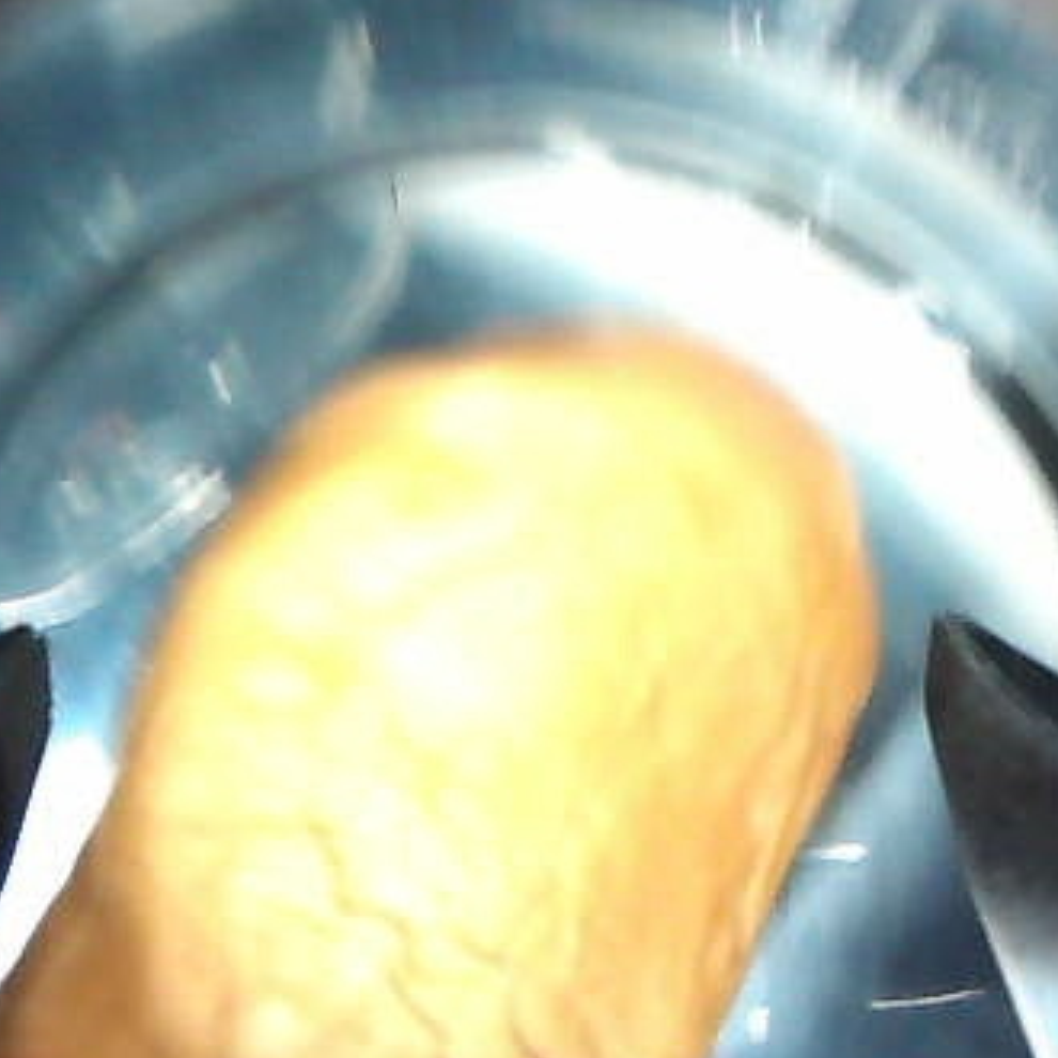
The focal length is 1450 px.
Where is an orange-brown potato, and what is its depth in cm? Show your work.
Pixel: (495, 748)
Edge pixels: (159, 641), (770, 908)
Size in pixels = sqrt((770 - 159)**2 + (908 - 641)**2) = 667 px
Real size ~ 4.2 cm
Distance from the camera = focal length * real size / size in pixels = 1450 * 4.2 / 667 = 9.1 cm
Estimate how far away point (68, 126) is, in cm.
15.0
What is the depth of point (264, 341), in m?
0.167
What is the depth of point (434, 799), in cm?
8.6
